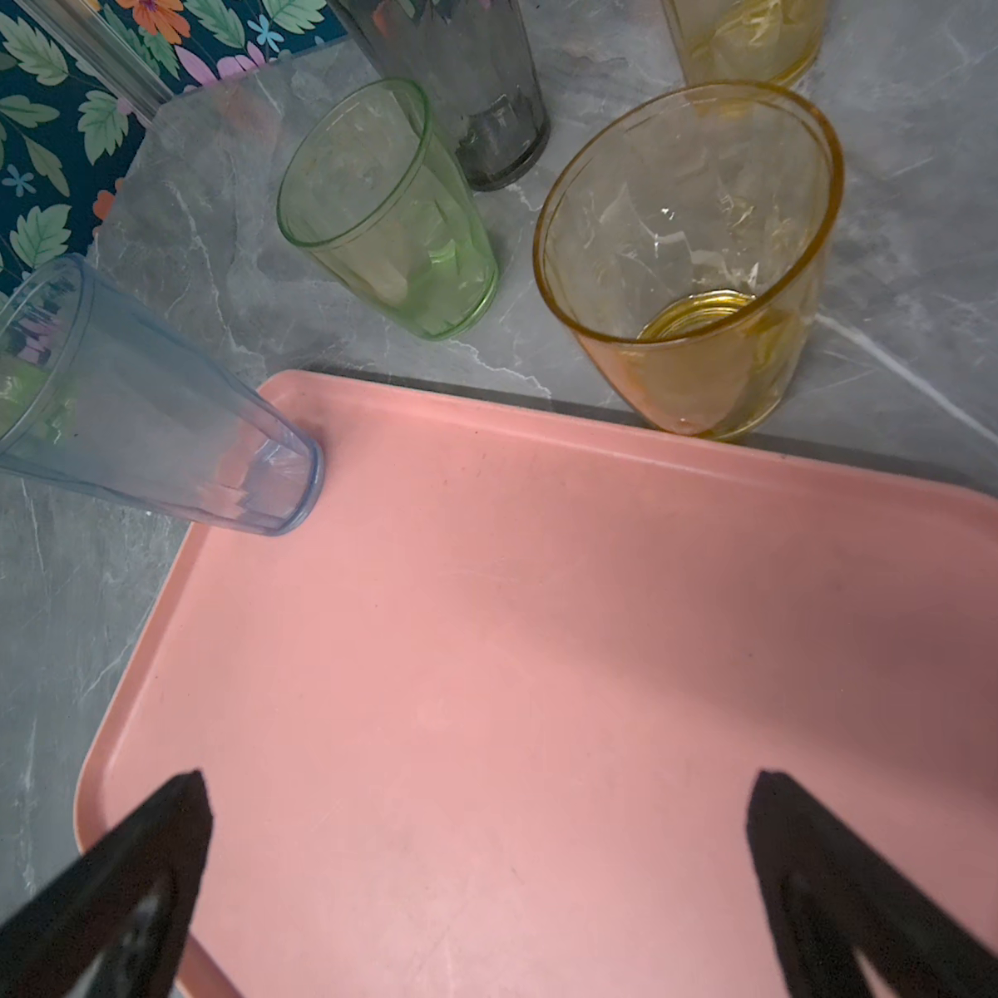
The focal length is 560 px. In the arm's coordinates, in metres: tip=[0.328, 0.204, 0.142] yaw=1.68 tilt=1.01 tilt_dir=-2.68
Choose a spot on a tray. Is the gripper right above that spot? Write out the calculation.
Tray: pixel (590, 605)
Going straight down, the gripper lands at: (640, 783)
Offset right in the picture ≈ -0.011 m
Offset up in the picture ≈ 0.060 m
Picture right, in the arm's axes = (cos(yaw), sin(yaw)) = (cos(1.68), sin(1.68)) = (-0.109, 0.994)
Picture up, in the arm's axes = (-sin(yaw), cos(yaw)) = (-0.994, -0.109)
Move = offset right × picture right + offset up × picture up = -0.011 × (-0.109, 0.994) + 0.060 × (-0.994, -0.109) = (-0.058, -0.017) m
New position = tip + move = (0.328, 0.204) + (-0.058, -0.017) = (0.270, 0.187) m
Distance to move = √((-0.058)² + (-0.017)²) = 0.060 m
Lined up (within 0.02 m)? 0.060 ≥ 0.02, so no
